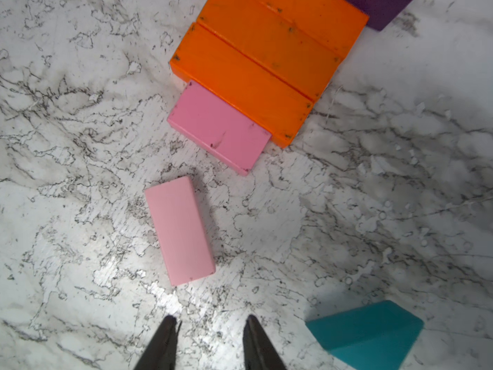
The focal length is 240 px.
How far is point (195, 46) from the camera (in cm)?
14.5
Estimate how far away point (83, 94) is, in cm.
16.1
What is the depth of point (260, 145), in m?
0.145
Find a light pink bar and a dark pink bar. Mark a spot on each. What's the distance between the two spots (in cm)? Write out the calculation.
Light pink bar: pixel (179, 230), depth ≈ 14.7 cm
Dark pink bar: pixel (219, 127), depth ≈ 14.5 cm
Difference across the image ≈ 6.5 cm
Depth difference = 14.7 - 14.5 = 0.2 cm
Total distance = sqrt(difference across the image^2 + depth difference^2) = sqrt(6.5^2 + 0.2^2) = 6.5 cm
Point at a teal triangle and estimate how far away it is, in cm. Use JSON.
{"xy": [366, 340], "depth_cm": 13.1}
